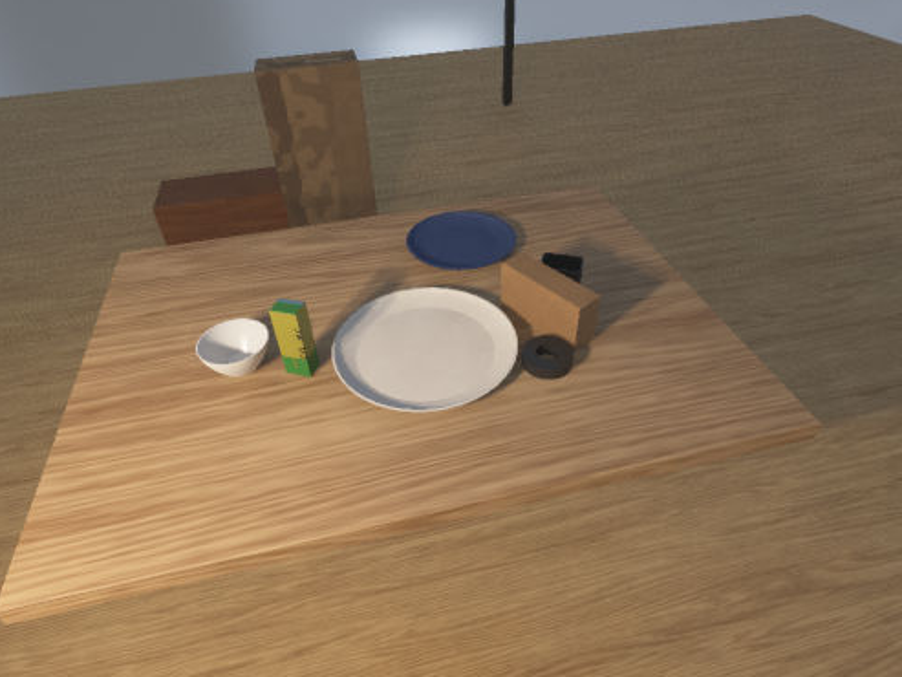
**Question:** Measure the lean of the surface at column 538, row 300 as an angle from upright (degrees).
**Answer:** 0

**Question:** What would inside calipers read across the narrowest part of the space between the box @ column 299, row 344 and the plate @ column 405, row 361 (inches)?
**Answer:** 0.8

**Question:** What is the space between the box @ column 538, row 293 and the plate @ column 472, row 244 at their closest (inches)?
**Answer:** 3.1

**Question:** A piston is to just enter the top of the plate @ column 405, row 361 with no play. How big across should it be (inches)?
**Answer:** 10.1

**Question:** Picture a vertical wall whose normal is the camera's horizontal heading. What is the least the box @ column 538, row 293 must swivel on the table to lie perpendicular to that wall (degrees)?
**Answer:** 38

